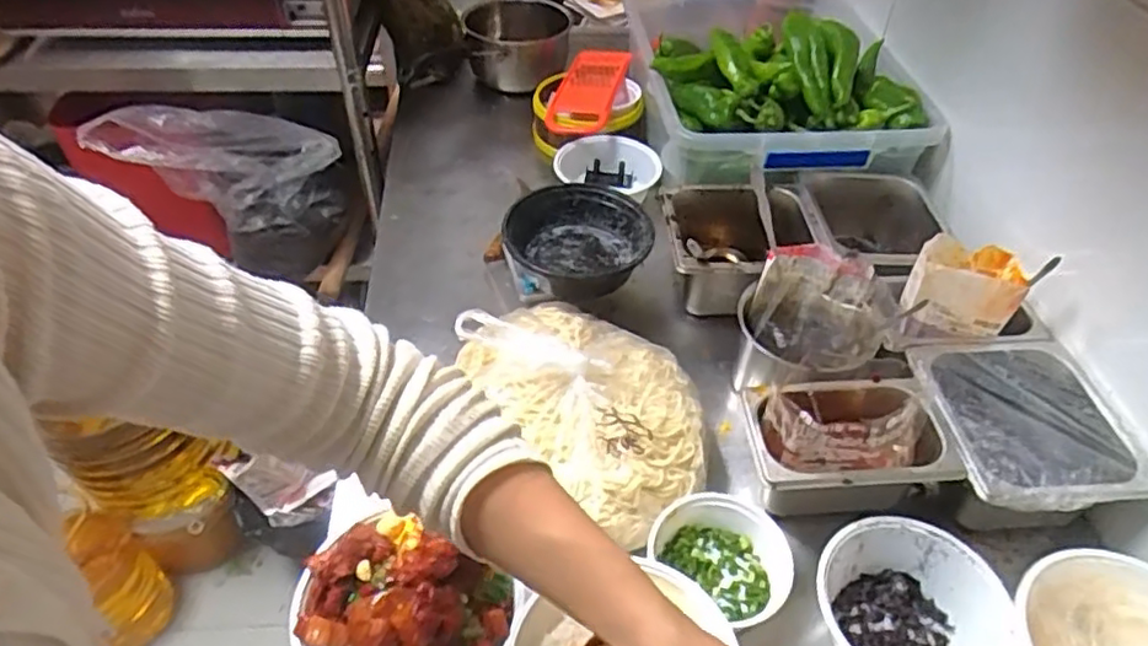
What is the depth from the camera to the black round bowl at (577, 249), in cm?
86.1
